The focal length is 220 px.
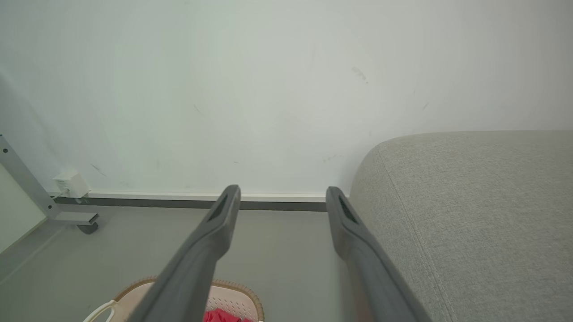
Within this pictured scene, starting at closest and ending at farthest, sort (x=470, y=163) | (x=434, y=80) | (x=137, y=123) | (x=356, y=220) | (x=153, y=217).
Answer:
1. (x=356, y=220)
2. (x=470, y=163)
3. (x=434, y=80)
4. (x=137, y=123)
5. (x=153, y=217)

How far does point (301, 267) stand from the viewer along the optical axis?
1.912ft

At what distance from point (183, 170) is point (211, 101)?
10.61 inches

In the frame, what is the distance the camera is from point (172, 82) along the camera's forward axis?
1.835ft

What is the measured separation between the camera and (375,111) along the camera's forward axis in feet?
1.75

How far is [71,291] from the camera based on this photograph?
0.57m

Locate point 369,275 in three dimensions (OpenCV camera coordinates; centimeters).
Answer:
(2.5, 2.9, 6.5)

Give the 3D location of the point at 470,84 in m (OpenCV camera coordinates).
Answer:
(0.414, -0.211, 0.470)

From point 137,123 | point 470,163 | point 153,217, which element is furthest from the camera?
point 153,217

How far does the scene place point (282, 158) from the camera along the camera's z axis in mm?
649

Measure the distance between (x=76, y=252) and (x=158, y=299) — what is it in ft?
3.06

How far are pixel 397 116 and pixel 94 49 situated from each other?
0.79 metres

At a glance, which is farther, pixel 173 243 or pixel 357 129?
pixel 173 243

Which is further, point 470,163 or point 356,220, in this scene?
point 470,163

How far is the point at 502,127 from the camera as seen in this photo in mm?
509

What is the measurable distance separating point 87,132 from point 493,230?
1.00 m

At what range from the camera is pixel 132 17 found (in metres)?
0.48

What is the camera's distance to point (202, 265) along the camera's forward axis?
0.07 m

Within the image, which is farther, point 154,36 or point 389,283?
point 154,36

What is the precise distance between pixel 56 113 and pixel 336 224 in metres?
0.97

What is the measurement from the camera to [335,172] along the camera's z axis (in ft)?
2.14

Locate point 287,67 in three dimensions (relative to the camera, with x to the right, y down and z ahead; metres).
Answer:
(0.003, -0.259, 0.505)

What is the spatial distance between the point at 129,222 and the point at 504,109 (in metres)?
1.17
